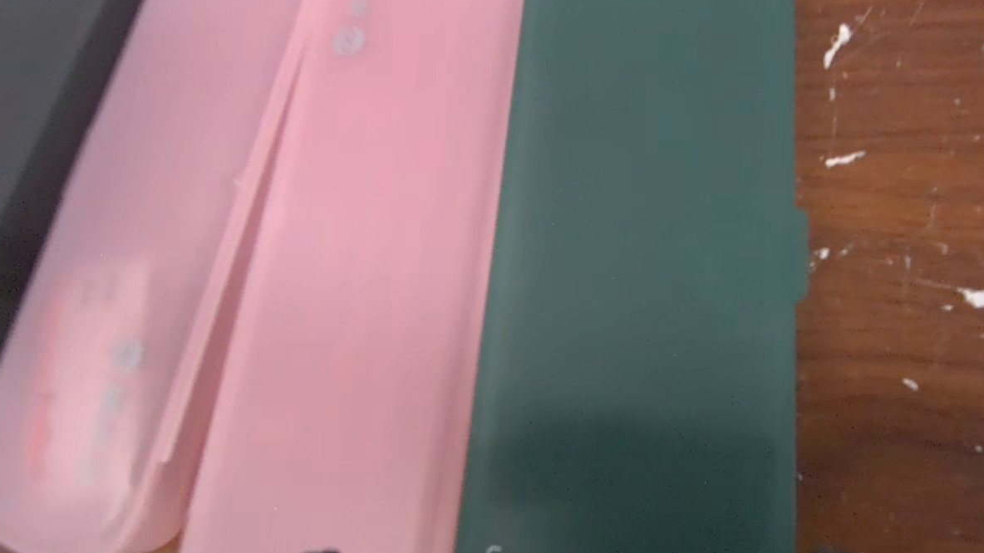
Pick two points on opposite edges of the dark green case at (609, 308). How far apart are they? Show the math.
Actual size ≈ 7.1 cm
Edge pixels: (486, 305), (795, 313)
Size in the image = √((795 − 486)² + (313 − 305)²) = 309 px
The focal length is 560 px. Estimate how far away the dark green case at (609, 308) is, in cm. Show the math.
Distance = focal length × actual size ÷ size in the image = 560 × 7.1 ÷ 309 = 12.9 cm
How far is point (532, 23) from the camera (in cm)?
16.2
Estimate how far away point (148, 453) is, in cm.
15.9
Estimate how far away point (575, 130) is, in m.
0.147
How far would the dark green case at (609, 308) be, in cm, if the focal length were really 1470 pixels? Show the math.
Distance = focal length × actual size ÷ size in the image = 1470 × 7.1 ÷ 309 = 33.8 cm
